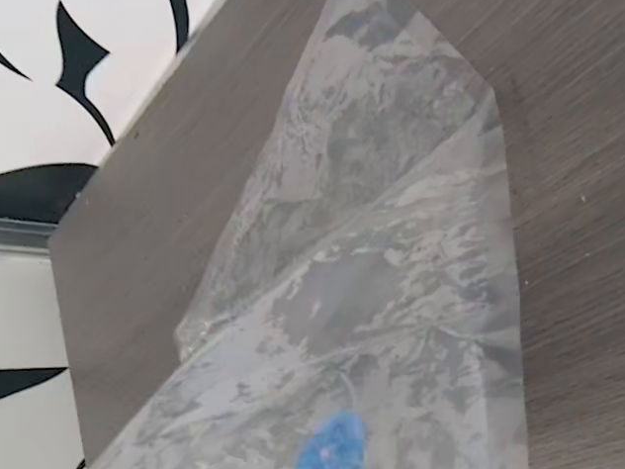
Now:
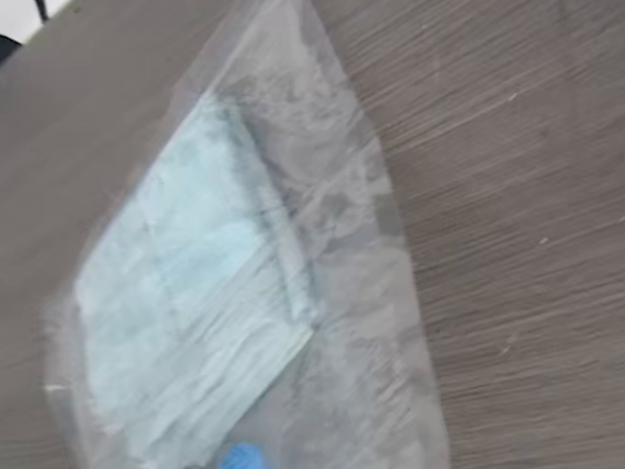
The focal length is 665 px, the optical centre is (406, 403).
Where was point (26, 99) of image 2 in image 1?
[108, 212]
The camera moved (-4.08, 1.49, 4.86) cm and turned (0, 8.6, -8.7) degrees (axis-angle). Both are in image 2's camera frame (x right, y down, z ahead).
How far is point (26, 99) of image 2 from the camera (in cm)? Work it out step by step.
Match in image 1: (108, 212)
Lens distortion: small, but non-square pixels can throw off triangulation
Estimated depth ~ 55.1 cm
